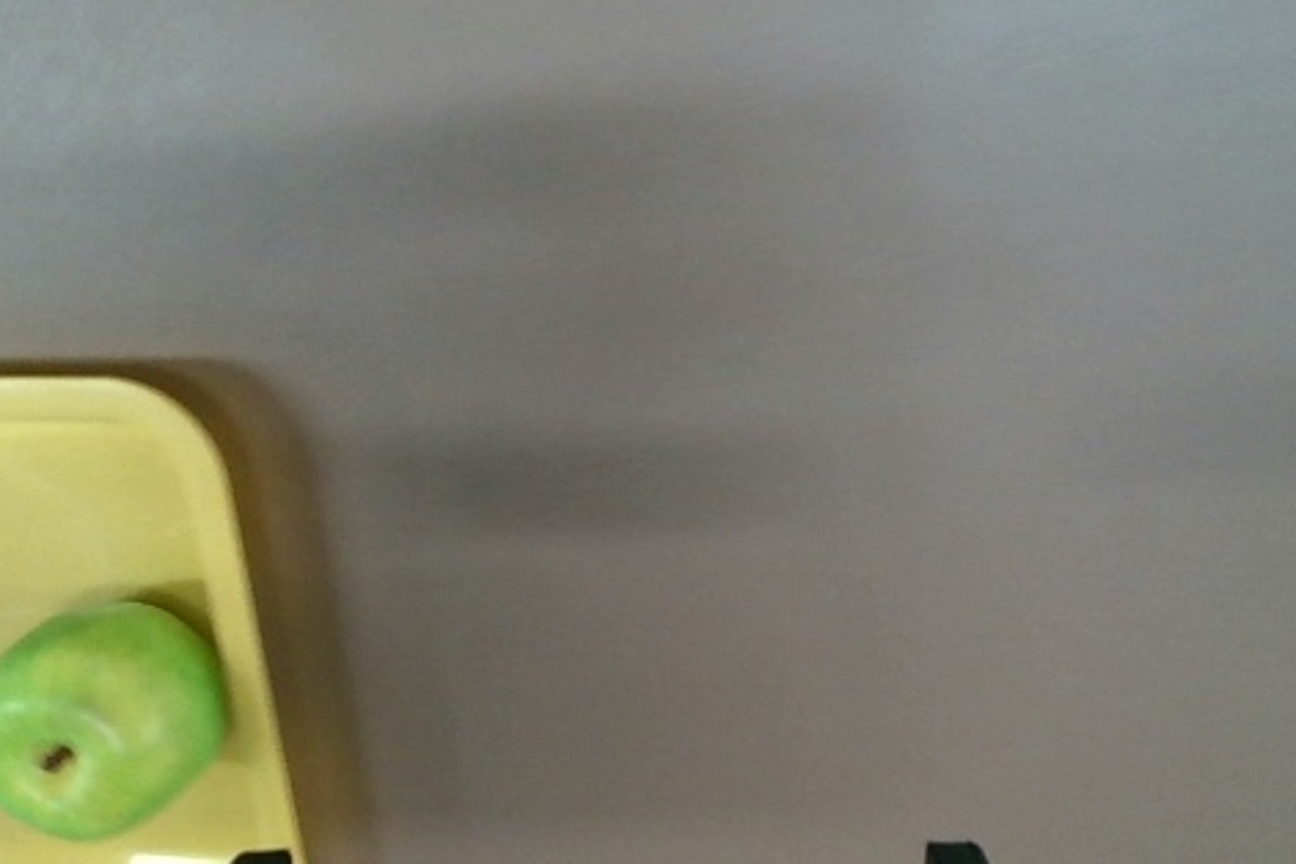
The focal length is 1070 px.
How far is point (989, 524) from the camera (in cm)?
35.5
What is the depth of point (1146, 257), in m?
0.317
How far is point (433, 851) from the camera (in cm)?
43.7
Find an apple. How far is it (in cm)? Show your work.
Location: (94, 722)
Edges: (28, 636), (164, 806)
Size in the image = √((164 − 28)² + (806 − 636)²) = 218 px
Actual size ≈ 7.4 cm
Depth = focal length × actual size ÷ size in the image = 1070 × 7.4 ÷ 218 = 36.3 cm
